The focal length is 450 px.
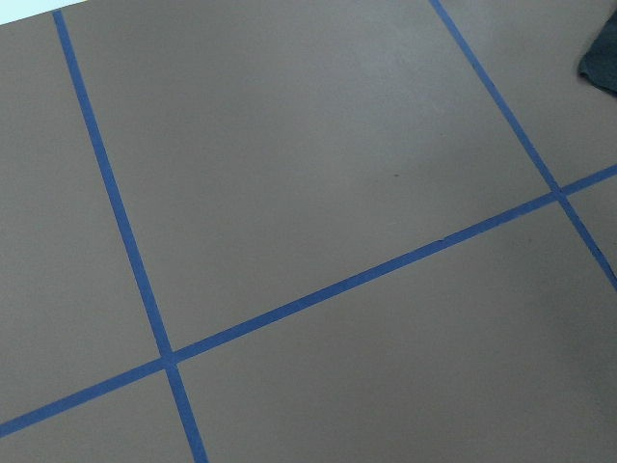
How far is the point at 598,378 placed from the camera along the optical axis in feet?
1.29

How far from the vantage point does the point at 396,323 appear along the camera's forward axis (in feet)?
1.31

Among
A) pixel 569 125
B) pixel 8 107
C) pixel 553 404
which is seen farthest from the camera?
pixel 569 125

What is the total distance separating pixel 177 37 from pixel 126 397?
36.6 centimetres

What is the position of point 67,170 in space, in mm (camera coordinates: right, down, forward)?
(-231, -61, 428)

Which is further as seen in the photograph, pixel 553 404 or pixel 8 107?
pixel 8 107

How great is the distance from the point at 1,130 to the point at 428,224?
42.7cm

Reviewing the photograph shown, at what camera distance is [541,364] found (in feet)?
1.30

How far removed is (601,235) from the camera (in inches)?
17.22

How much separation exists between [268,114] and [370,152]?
0.11 metres

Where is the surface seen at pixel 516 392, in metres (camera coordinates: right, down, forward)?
(0.179, 0.136, 0.386)

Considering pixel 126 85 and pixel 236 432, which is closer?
pixel 236 432

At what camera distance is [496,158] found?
45.8 cm

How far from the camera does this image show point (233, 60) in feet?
1.57

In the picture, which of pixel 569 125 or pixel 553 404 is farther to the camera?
pixel 569 125

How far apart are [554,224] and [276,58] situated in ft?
1.09

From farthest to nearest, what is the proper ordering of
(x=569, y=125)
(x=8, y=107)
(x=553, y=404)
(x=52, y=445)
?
(x=569, y=125)
(x=8, y=107)
(x=553, y=404)
(x=52, y=445)

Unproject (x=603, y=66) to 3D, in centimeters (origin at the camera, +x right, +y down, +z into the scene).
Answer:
(33.0, -18.8, 50.0)

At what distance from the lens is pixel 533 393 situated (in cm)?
38.7

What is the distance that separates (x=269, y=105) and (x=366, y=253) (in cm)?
18.3

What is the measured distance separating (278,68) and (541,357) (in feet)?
1.25

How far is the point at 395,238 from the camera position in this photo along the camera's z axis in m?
0.42

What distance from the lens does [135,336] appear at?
384 mm
